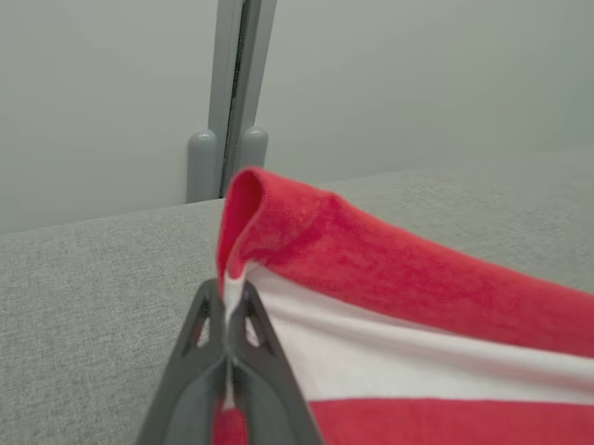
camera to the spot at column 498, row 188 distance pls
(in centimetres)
36.5 cm.

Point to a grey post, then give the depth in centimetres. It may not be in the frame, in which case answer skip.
column 246, row 66, 53.0 cm

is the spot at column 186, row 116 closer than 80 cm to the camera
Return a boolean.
True

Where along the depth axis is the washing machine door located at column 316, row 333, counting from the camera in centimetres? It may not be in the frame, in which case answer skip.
skip

